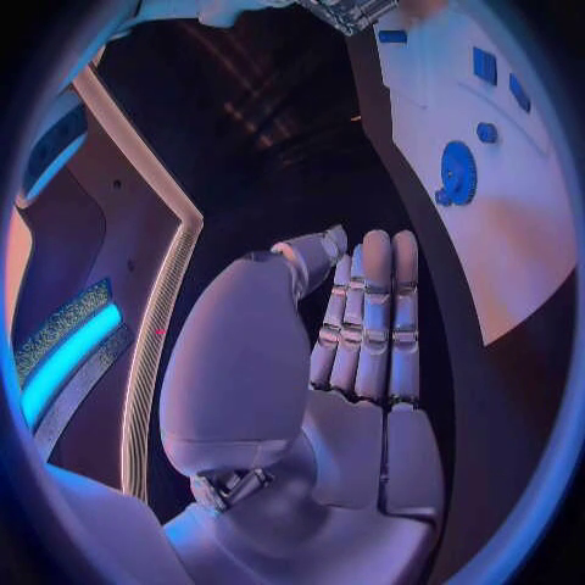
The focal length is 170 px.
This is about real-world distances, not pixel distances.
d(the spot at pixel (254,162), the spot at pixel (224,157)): 0.269 metres
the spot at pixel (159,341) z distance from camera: 1.214 metres
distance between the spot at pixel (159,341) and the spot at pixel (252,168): 1.492 metres
